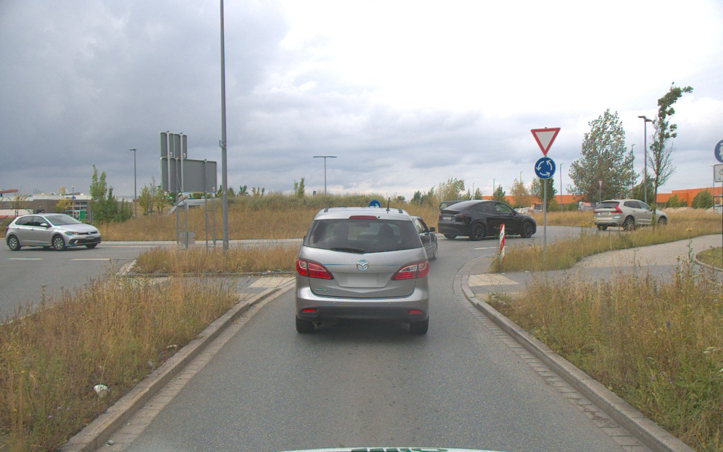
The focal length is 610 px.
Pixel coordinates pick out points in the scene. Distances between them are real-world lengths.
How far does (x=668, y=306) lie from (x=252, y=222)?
26145 millimetres

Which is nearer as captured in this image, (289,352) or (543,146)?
(289,352)

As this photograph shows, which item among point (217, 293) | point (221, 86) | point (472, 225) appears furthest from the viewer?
point (472, 225)

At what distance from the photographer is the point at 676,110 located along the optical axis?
25.0 m

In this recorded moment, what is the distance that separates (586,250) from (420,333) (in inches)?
494

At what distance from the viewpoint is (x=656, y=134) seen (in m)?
25.6

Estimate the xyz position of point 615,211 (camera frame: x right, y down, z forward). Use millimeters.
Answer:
(13127, -573, 32146)

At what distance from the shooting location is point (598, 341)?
647 centimetres

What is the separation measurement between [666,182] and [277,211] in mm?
19034

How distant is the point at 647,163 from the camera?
25.7m

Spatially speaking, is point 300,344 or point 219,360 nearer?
point 219,360

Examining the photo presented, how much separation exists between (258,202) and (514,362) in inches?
1143

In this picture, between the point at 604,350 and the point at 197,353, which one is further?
the point at 197,353

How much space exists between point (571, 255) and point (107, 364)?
41.3 ft

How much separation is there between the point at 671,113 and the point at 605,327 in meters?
21.7

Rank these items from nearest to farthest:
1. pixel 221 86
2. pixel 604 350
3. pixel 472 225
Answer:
pixel 604 350, pixel 221 86, pixel 472 225

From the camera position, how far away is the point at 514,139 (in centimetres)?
1731

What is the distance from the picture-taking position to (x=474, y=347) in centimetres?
723

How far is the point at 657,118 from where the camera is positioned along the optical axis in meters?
25.5

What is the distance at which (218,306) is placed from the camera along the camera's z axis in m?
8.82

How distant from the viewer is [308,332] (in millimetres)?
7363

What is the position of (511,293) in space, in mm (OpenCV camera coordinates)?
(2513, 1184, 10580)

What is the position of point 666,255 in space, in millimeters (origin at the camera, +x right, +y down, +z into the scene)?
(8135, 871, 16530)
